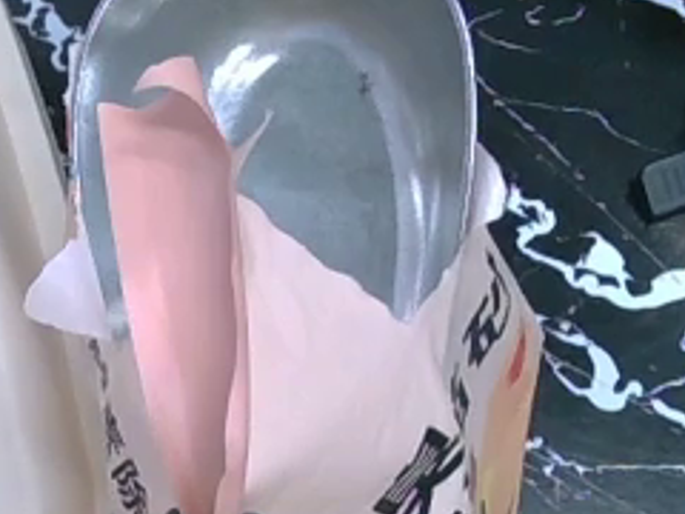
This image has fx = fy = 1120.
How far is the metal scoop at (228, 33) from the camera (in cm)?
20.2
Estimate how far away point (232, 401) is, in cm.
12.9
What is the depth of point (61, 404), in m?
0.340
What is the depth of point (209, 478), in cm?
12.8
